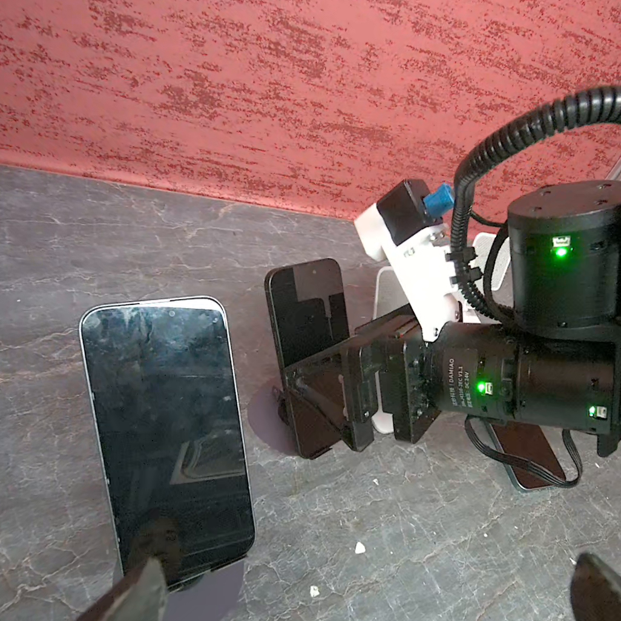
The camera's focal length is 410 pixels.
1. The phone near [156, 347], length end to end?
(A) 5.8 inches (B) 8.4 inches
(A)
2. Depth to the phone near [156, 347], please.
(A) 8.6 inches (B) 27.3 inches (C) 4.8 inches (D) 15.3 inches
(A)
